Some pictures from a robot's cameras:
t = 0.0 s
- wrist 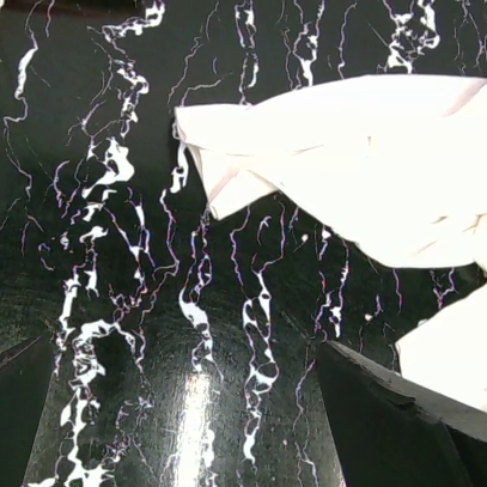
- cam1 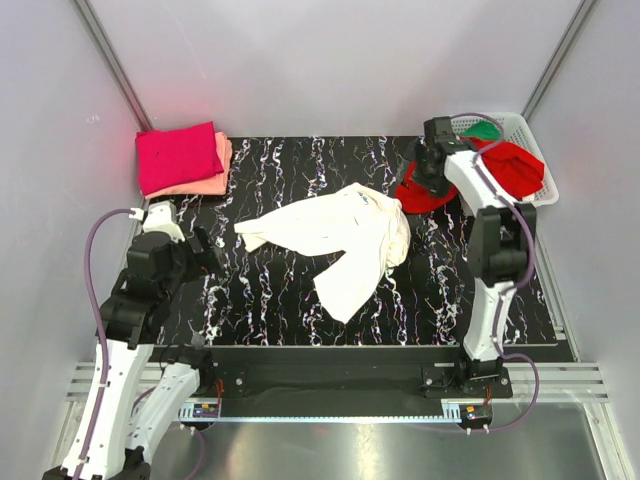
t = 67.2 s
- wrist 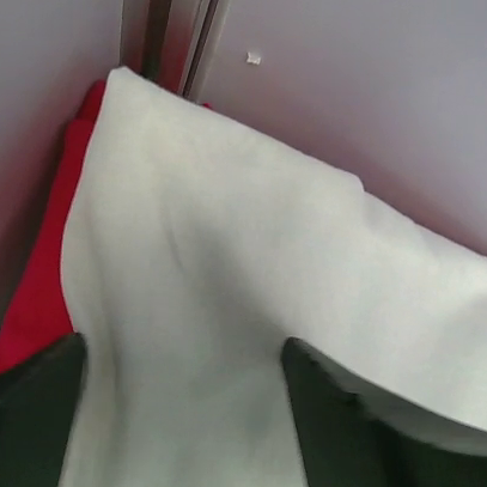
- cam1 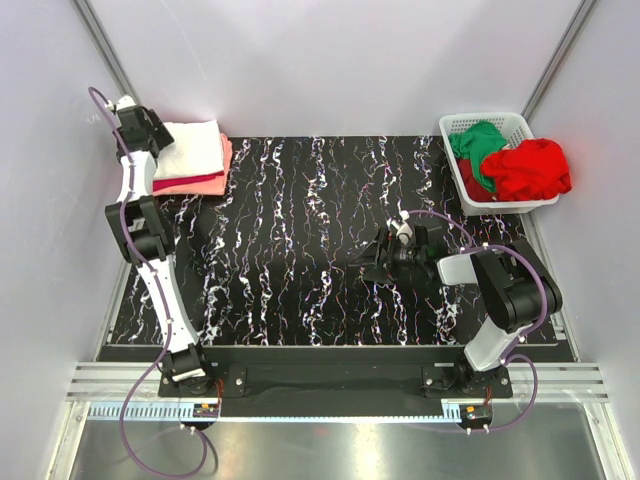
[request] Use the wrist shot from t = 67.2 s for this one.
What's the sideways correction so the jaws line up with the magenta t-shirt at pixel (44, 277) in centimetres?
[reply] left by 5.8
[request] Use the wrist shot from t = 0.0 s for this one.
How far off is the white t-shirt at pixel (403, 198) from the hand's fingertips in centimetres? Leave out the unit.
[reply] 35.1
